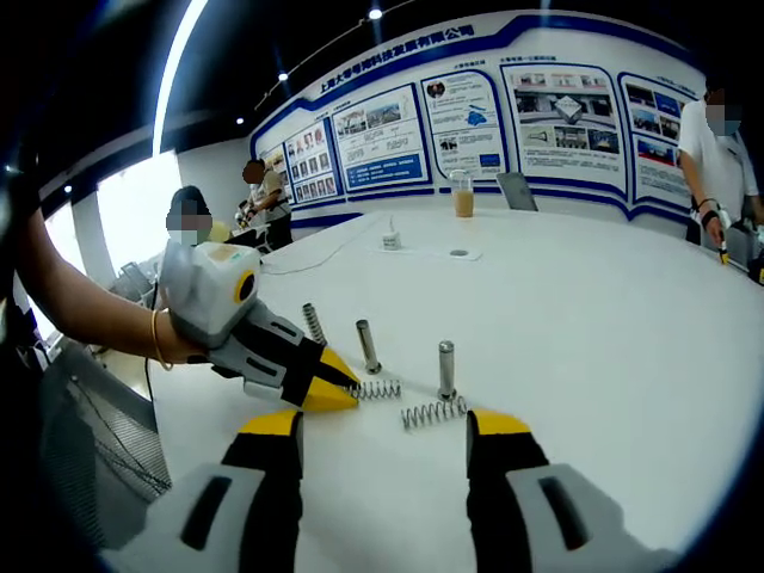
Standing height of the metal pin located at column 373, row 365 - 5.6 cm.
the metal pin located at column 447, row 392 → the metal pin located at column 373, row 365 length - 8.0 cm.
